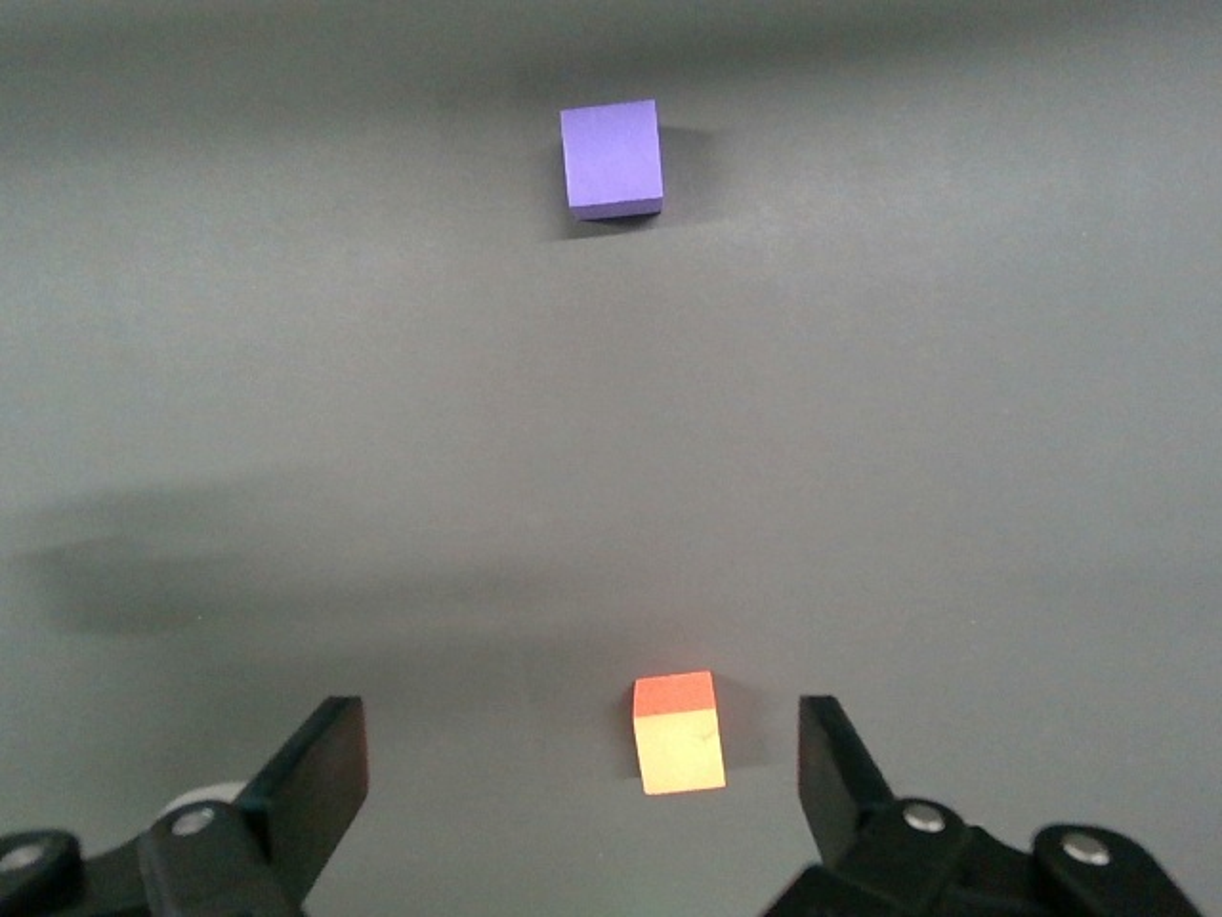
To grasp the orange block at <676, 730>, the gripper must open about six centimetres.
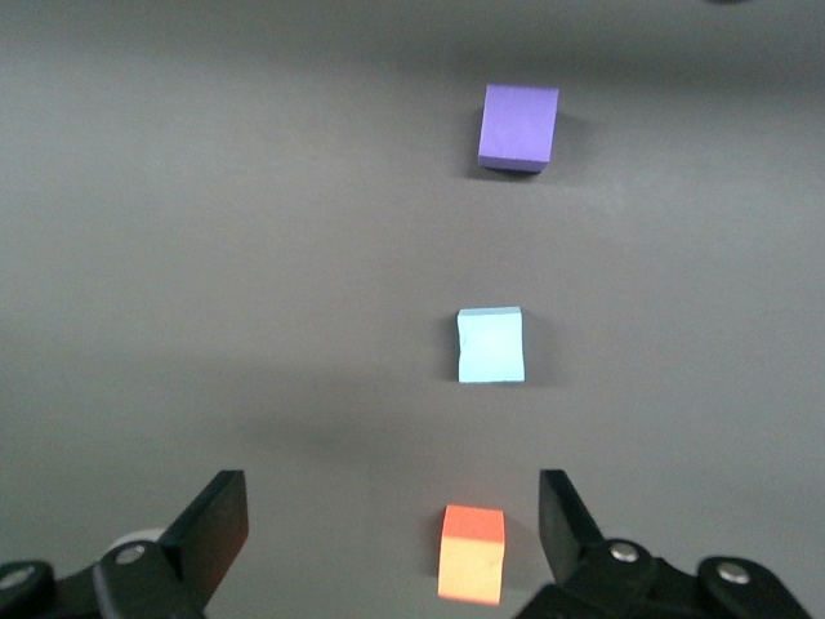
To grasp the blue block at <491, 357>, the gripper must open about six centimetres.
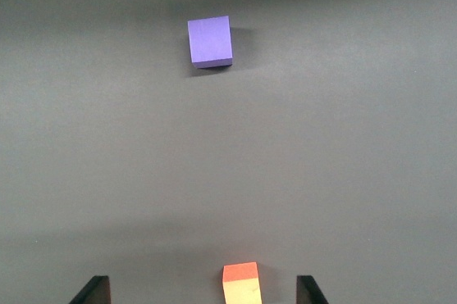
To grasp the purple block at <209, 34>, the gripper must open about six centimetres.
